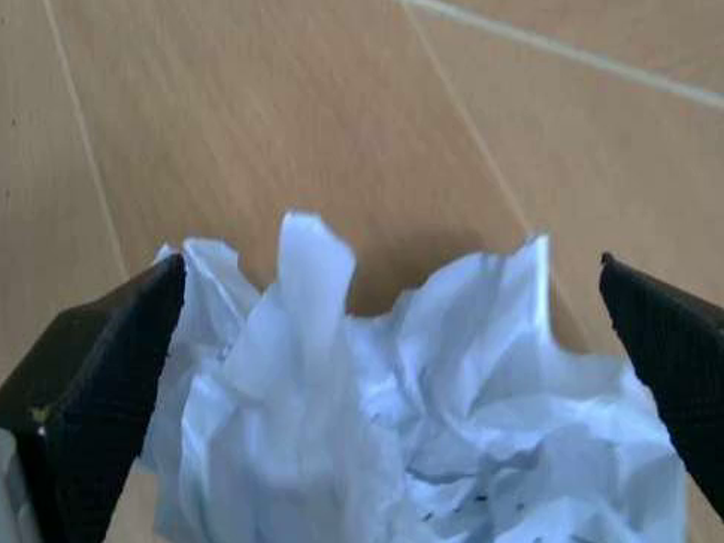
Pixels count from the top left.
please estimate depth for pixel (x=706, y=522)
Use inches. Around 6.8 in.
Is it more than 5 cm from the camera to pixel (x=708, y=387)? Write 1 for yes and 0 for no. 1
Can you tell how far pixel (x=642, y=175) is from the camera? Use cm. Around 20.8 cm.
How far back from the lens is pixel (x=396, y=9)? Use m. Around 0.227 m.
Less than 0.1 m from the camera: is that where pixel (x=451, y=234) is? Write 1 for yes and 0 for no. 0
